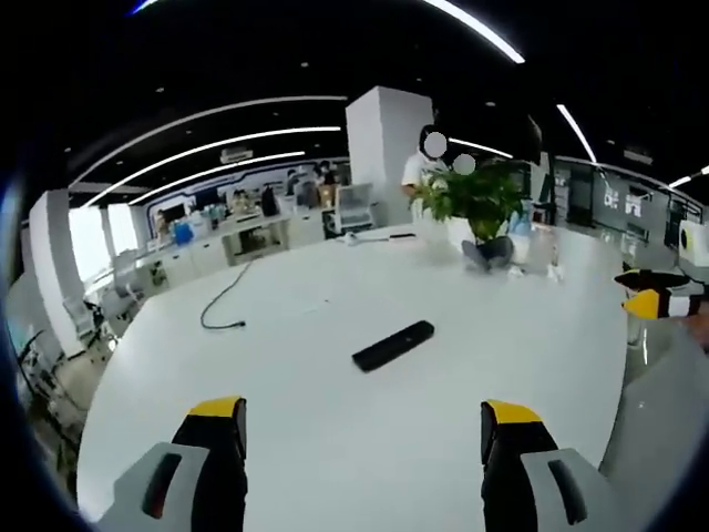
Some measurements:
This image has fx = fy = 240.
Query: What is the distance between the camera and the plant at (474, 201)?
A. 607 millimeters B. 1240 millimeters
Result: A
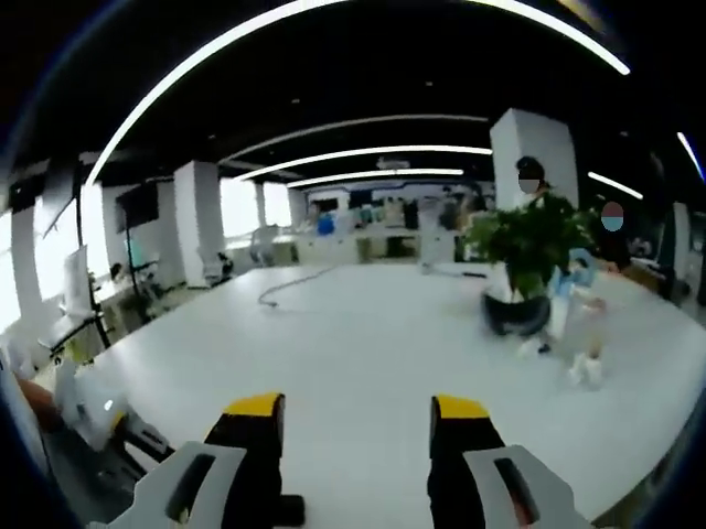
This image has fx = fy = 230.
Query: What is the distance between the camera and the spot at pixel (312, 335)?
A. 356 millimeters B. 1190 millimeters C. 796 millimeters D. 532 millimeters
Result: D
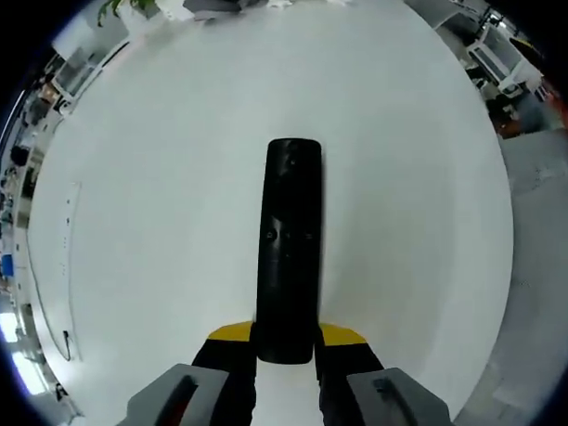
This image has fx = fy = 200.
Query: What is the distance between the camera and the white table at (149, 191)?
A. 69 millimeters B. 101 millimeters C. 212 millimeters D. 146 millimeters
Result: D
